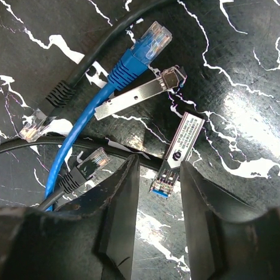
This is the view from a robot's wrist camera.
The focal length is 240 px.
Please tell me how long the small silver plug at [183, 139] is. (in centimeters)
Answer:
approximately 5.5 cm
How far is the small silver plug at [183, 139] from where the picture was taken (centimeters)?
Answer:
approximately 14.9 cm
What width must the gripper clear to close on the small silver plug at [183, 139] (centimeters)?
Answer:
approximately 1.3 cm
